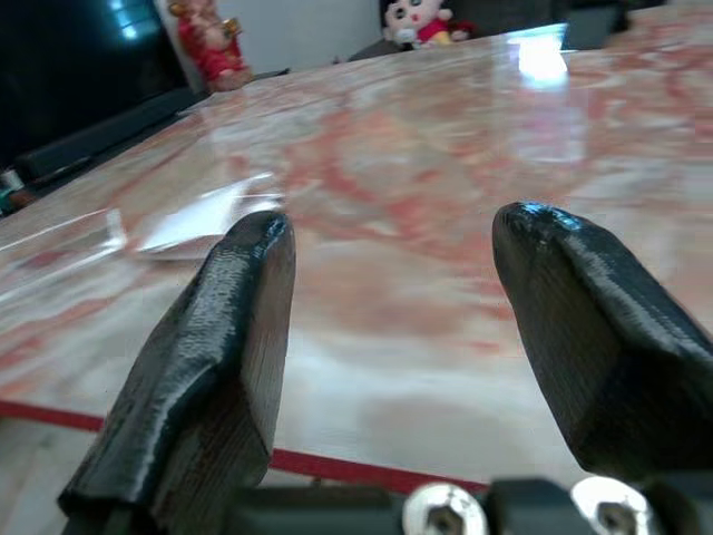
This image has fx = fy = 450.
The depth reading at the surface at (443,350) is 20.3 cm.
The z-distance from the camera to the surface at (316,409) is 19.2 cm.
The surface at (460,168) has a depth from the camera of 35.9 cm.
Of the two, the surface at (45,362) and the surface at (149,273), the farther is the surface at (149,273).
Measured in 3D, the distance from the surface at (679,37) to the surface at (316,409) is 63.1 cm.
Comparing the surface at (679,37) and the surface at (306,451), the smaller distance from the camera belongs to the surface at (306,451).
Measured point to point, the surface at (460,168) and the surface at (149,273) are 24.9 cm apart.
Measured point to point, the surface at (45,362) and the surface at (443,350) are 23.2 cm apart.
